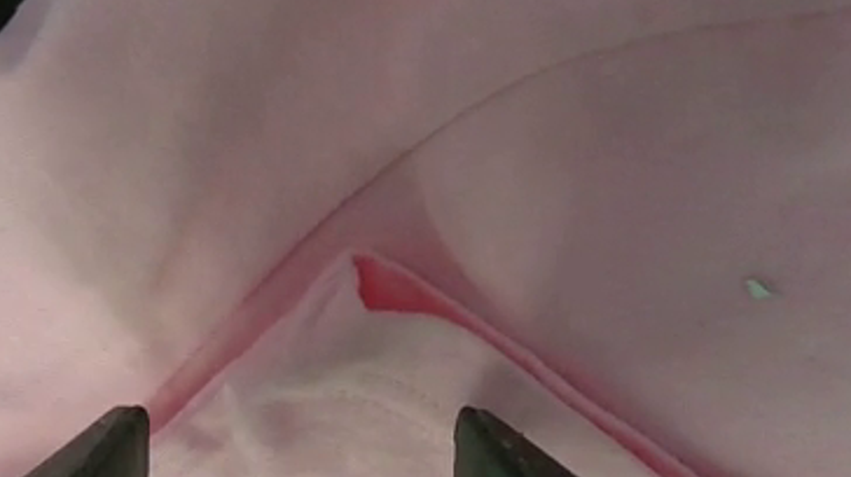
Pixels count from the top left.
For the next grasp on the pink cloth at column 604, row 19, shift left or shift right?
right

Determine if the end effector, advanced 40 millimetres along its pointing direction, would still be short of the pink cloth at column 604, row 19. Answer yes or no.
no

